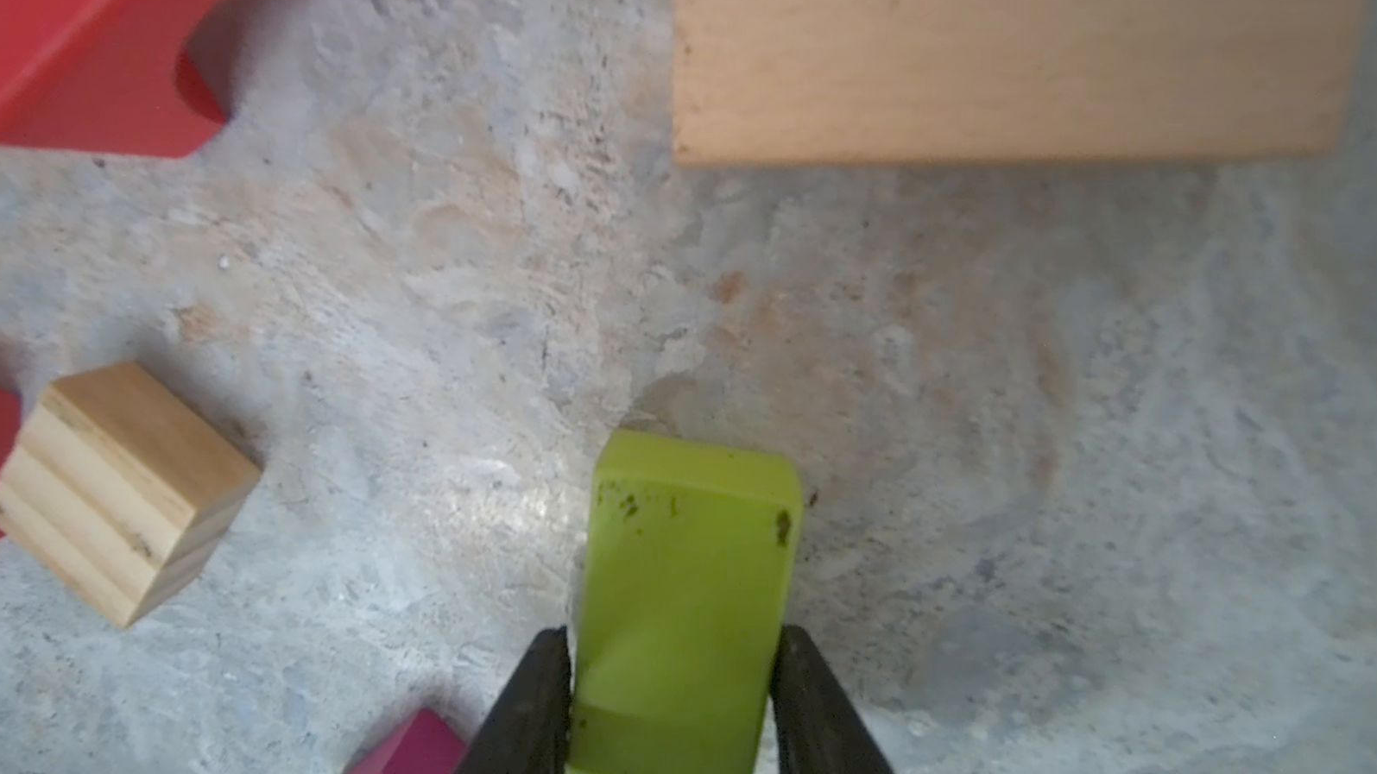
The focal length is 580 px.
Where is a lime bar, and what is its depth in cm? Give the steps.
Position in the image: (696, 515)
Opposite edges: (580, 617), (778, 639)
Apparent span = sqrt((778 - 580)^2 + (639 - 617)^2) = 199 px
Physical span: about 2.9 cm
Depth = focal length * physical span / apparent span = 580 * 2.9 / 199 = 8.5 cm
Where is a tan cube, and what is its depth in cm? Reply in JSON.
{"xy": [121, 490], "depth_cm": 9.3}
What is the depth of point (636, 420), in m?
0.096
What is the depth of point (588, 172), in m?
0.089
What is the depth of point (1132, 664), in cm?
9.5
